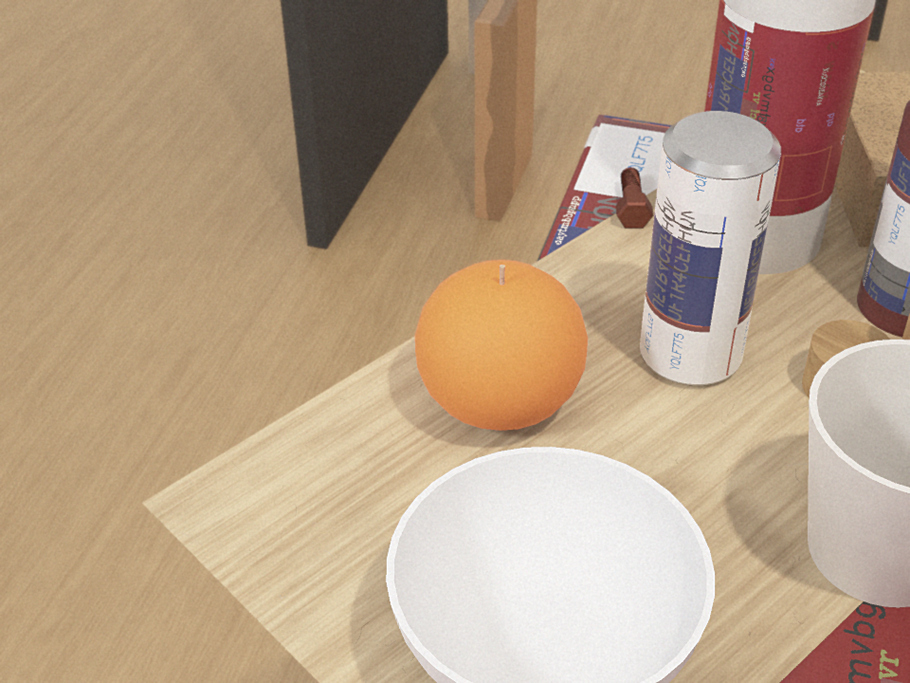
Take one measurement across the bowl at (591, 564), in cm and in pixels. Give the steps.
Physical span ≈ 12.8 cm
Endpoints: (387, 564), (712, 564)
Span in pixels = 712 − 387 = 325 px
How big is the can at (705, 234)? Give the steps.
Physical span ≈ 13.8 cm
Endpoints: (679, 382), (728, 112)
Span in pixels = √((728 − 679)² + (382 − 112)²) = 274 px
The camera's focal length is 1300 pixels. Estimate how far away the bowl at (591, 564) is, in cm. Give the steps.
Depth = focal length × physical span ÷ span in pixels = 1300 × 12.8 ÷ 325 = 51.2 cm
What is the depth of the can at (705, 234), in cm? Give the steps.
Depth = focal length × physical span ÷ span in pixels = 1300 × 13.8 ÷ 274 = 65.5 cm
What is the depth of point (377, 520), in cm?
59.6
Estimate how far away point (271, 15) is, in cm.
279.7
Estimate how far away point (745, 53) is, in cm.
64.7
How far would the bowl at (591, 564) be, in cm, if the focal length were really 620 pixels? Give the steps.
Depth = focal length × physical span ÷ span in pixels = 620 × 12.8 ÷ 325 = 24.4 cm
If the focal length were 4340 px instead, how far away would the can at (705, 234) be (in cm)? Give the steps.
Depth = focal length × physical span ÷ span in pixels = 4340 × 13.8 ÷ 274 = 218.6 cm
